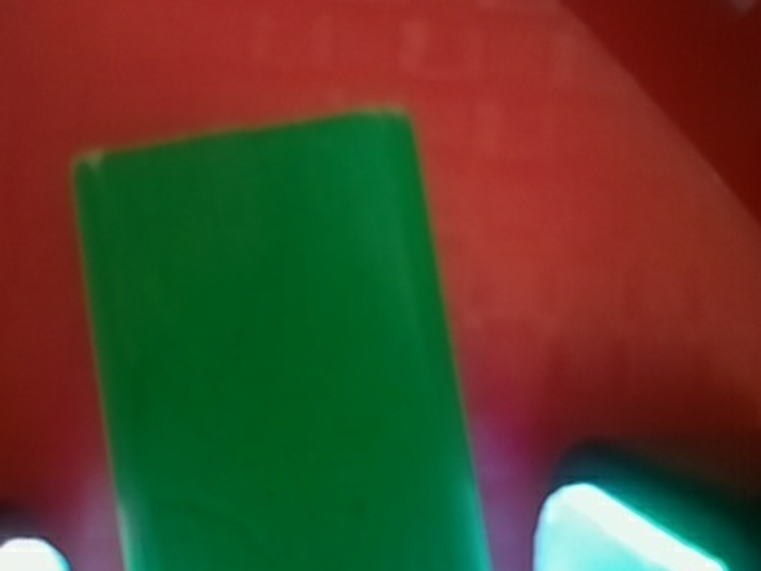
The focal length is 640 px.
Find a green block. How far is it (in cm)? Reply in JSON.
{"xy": [301, 512], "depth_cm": 4.9}
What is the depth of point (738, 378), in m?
0.06
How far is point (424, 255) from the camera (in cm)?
5.1
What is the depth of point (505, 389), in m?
0.06
